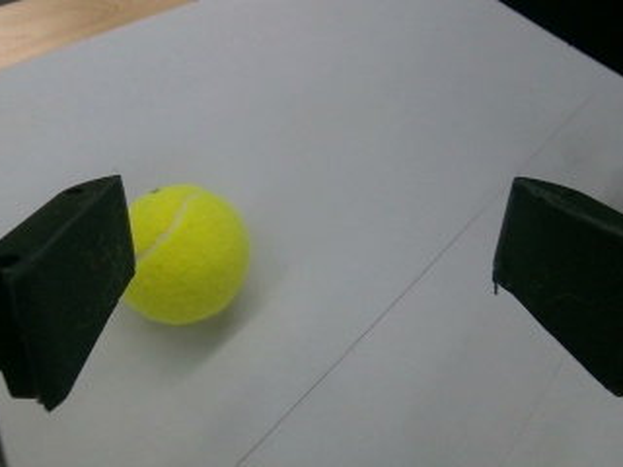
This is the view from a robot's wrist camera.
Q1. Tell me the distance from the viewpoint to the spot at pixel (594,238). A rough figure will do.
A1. 7 cm

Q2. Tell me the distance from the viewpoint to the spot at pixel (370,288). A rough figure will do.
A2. 25 cm

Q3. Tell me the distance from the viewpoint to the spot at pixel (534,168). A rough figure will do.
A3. 34 cm

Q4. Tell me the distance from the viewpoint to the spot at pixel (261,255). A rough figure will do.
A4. 25 cm

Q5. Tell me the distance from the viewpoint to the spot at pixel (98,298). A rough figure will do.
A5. 8 cm

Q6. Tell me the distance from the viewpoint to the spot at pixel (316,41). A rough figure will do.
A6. 37 cm

